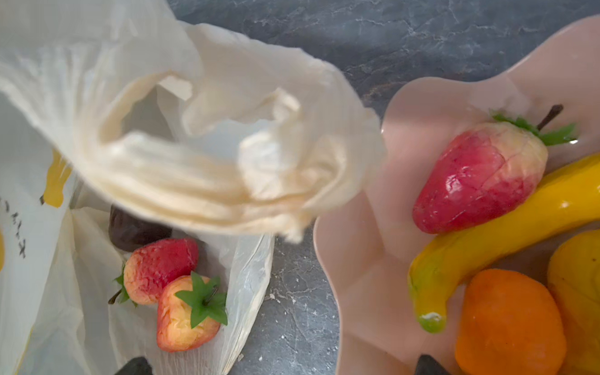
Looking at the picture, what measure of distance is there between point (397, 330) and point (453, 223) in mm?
73

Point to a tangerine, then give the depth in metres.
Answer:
[509, 330], 0.155 metres

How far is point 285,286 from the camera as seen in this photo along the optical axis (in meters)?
0.258

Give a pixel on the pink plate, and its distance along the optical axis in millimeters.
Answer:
(362,275), 201 millimeters

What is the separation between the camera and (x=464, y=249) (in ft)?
0.614

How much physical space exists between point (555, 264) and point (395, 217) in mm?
87

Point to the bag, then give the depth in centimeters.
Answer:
(11, 228), 16.4 centimeters

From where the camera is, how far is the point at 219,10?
41.5 centimetres

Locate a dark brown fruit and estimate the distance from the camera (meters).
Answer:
[132,233], 0.276 meters

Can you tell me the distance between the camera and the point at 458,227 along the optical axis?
0.618 ft

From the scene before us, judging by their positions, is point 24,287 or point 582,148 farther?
point 582,148

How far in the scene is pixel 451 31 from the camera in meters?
0.287

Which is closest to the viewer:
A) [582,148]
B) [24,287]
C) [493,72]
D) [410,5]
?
[24,287]

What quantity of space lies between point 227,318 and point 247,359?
39 millimetres

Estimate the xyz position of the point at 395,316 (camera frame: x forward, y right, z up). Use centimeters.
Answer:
(20.0, 6.3, -8.0)

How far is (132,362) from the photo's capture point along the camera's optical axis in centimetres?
8.1

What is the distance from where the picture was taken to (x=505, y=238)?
0.185 meters

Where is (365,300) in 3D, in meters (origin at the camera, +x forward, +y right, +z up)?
(0.196, 0.042, -0.069)

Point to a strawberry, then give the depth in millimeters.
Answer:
[474,180], 174 millimeters

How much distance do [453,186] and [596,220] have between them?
81mm

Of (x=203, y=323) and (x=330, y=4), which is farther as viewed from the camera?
(x=330, y=4)

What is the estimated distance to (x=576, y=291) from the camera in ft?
0.506
